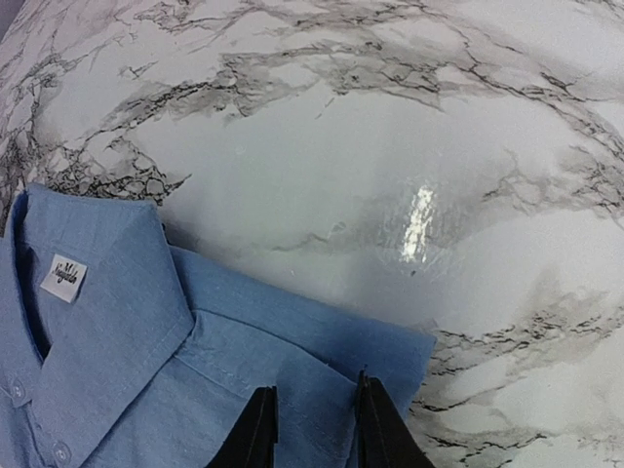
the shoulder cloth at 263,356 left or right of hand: left
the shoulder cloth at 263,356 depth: 11cm
